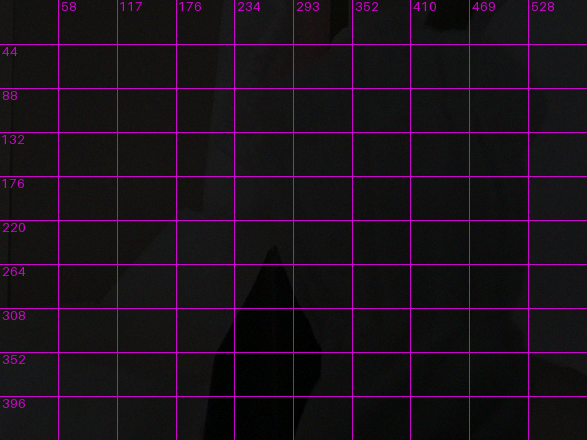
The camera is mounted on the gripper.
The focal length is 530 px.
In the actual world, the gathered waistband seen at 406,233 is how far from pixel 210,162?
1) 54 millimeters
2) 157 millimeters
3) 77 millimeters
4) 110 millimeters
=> 2
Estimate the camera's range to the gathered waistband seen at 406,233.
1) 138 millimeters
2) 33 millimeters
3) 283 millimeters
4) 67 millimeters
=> 4
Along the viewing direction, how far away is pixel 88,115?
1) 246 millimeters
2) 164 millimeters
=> 1
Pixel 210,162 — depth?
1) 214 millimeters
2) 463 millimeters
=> 1
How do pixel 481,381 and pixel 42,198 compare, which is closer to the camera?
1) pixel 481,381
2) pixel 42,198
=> 1
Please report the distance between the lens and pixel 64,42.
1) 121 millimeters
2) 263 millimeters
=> 2
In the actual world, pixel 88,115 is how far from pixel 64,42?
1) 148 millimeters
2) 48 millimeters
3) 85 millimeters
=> 2
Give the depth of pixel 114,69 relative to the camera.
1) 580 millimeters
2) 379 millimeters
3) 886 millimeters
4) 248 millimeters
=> 4
